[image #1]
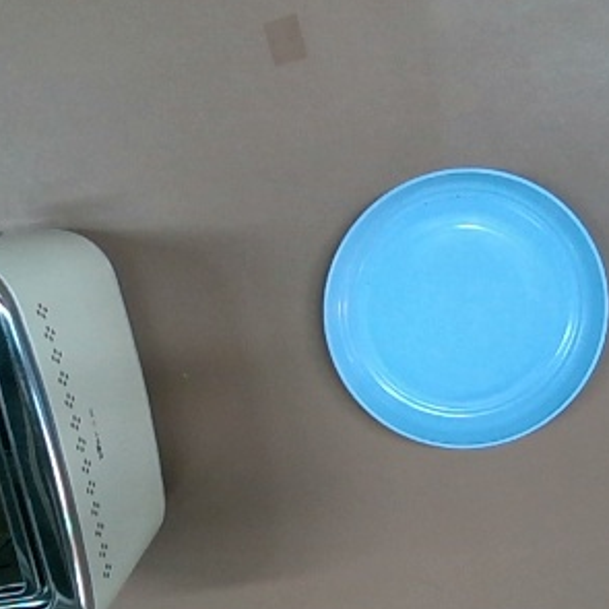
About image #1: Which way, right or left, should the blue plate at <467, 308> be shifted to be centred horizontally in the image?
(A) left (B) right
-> (A)
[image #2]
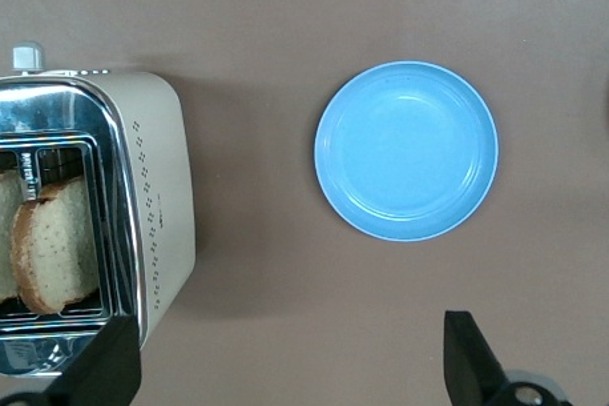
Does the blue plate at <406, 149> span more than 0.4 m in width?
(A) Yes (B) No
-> (B)
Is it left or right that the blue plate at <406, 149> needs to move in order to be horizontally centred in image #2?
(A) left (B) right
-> (A)
